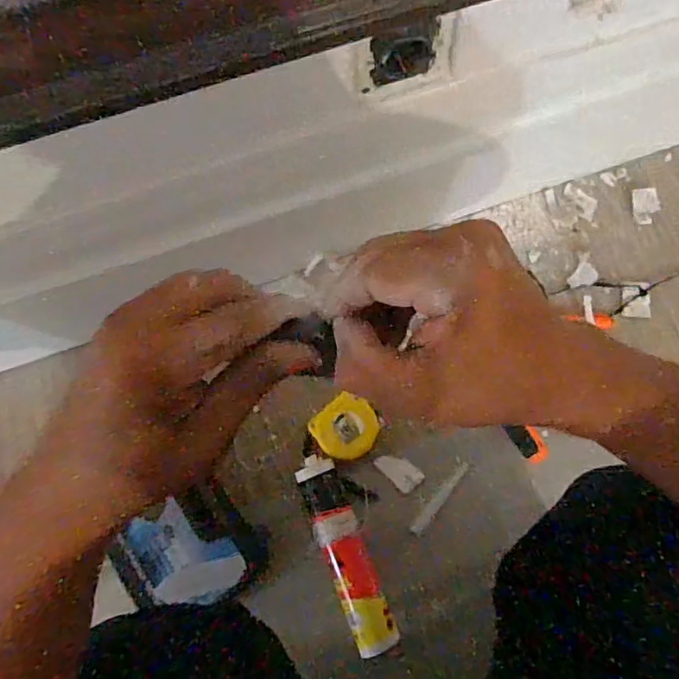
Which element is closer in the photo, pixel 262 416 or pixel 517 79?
pixel 517 79

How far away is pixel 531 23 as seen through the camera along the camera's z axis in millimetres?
470

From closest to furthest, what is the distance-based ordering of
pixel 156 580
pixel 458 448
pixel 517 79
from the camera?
pixel 517 79, pixel 156 580, pixel 458 448

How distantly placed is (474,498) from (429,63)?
0.493m

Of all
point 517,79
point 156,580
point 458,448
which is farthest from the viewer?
point 458,448

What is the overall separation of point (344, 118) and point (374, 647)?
58.7 centimetres

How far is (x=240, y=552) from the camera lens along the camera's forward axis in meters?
0.660

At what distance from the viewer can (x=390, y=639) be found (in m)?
0.651

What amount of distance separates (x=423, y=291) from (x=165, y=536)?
54.0cm

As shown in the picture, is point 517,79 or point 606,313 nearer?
point 517,79

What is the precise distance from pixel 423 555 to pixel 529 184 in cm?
50.3

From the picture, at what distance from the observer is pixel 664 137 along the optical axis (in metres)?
0.760

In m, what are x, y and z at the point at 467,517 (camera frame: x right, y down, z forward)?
(0.158, 0.214, 0.695)

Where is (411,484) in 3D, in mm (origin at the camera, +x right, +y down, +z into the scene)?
(92, 176, 709)

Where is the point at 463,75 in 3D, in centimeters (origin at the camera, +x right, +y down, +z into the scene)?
(11.5, -24.1, 50.2)

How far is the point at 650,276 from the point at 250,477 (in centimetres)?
57.9

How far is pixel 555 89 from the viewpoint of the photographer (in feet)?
1.995

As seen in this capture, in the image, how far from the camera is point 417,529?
69.4 cm

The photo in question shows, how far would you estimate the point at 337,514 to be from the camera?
689mm

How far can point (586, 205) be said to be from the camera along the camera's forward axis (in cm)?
76.4

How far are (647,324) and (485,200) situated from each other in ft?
0.895

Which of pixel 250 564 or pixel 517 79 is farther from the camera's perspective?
pixel 250 564

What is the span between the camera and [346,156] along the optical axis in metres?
0.658
